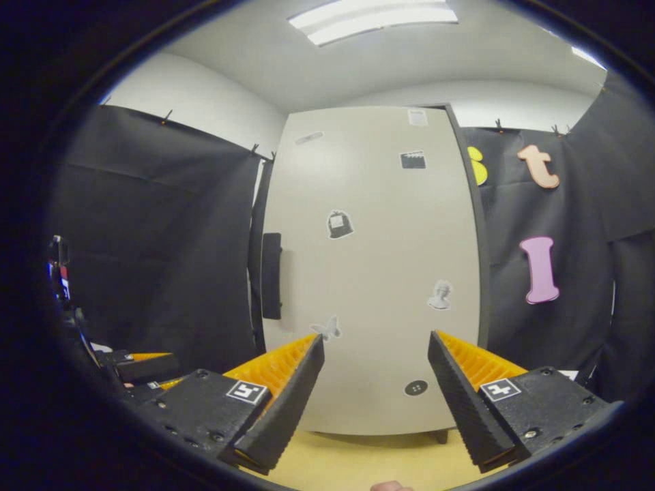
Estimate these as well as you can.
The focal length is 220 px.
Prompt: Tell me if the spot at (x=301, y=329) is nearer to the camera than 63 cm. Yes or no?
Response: Yes.

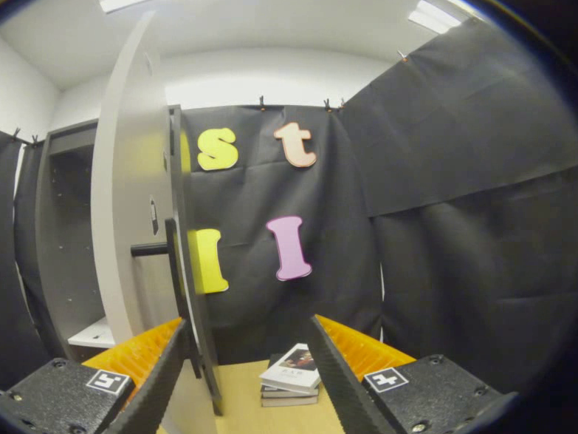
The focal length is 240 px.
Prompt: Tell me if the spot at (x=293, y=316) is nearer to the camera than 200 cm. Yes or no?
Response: Yes.

